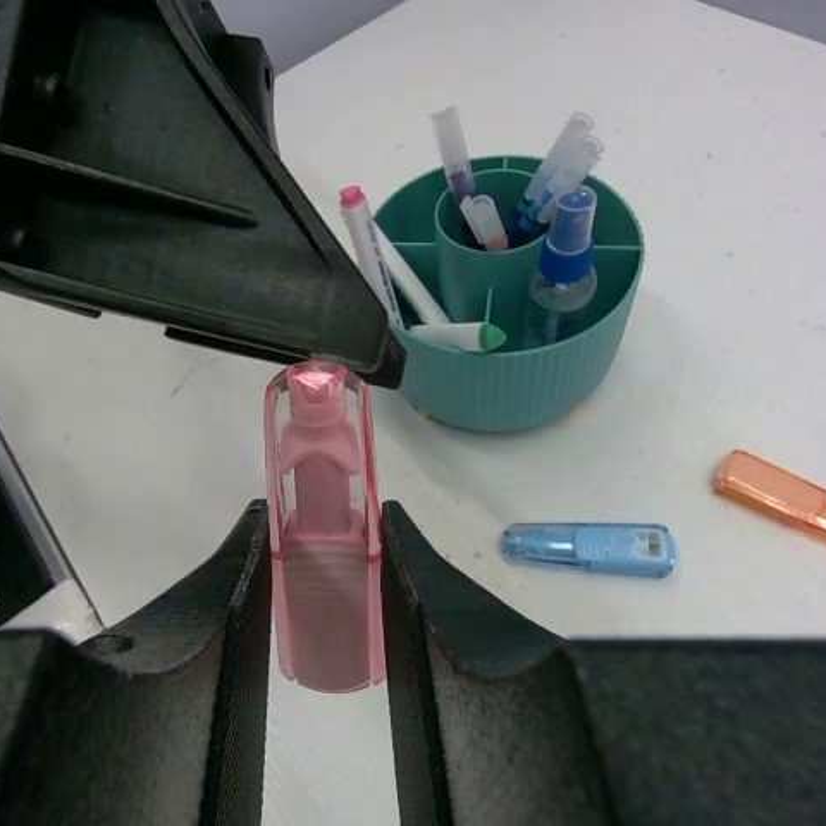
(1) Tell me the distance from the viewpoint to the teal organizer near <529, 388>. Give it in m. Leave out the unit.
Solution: 0.344
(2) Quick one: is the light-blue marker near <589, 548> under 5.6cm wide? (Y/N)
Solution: Y.
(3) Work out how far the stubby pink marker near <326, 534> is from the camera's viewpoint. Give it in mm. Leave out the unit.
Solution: 143
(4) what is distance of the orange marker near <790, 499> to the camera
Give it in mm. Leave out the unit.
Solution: 341
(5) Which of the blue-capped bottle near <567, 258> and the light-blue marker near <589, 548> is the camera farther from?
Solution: light-blue marker
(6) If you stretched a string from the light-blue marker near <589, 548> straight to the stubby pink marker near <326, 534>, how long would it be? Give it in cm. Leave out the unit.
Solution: 24.6
